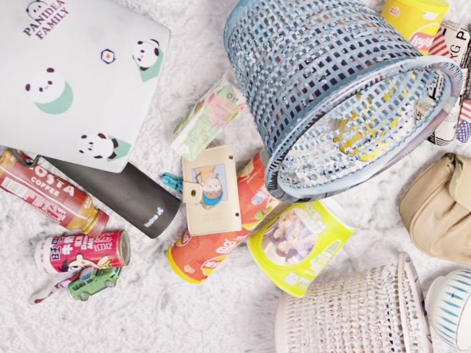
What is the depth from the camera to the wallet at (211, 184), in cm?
83.0
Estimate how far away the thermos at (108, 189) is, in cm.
84.2
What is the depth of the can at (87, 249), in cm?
91.0
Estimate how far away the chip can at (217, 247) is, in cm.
86.1
